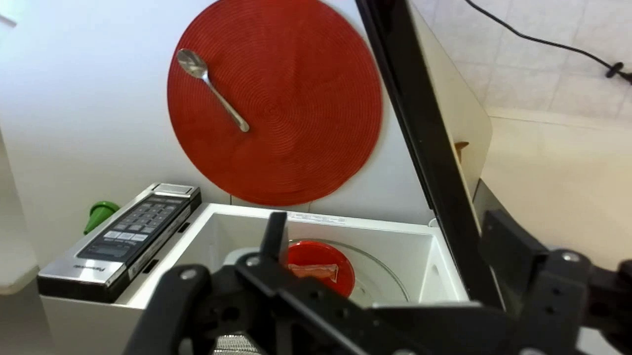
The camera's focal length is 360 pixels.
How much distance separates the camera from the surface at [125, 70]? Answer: It's 629 mm away.
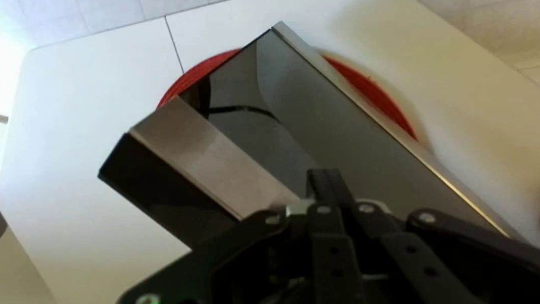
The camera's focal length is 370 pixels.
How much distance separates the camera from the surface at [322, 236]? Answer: It's 105 mm away.
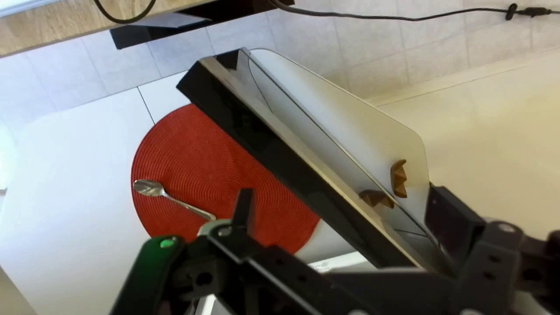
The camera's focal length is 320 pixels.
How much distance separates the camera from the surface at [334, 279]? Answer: It's 88 mm away.
